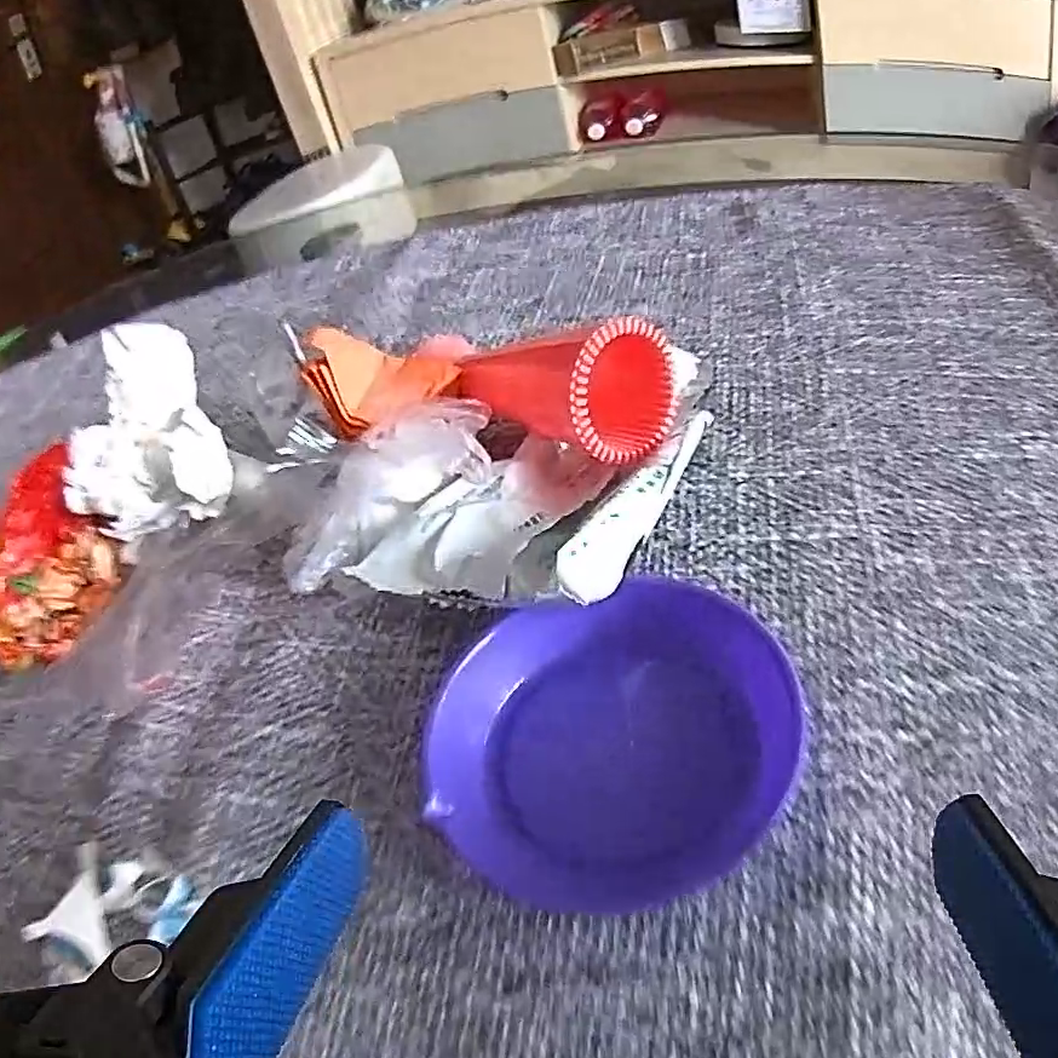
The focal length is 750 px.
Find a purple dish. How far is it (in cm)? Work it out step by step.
Pixel: (614, 739)
Edge pixels: (424, 799), (805, 702)
Size in pixels = √((805 - 424)² + (799 - 702)²) = 393 px
Actual size ≈ 7.9 cm
Depth = focal length × actual size / size in pixels = 750 × 7.9 / 393 = 15.1 cm
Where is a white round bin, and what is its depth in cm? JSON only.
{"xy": [317, 188], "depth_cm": 107.4}
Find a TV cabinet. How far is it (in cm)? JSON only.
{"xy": [693, 79], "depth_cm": 130.2}
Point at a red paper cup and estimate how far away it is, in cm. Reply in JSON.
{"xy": [608, 394], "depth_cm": 18.2}
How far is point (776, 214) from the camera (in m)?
0.31
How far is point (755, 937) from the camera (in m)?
0.13
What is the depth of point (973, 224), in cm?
29.3
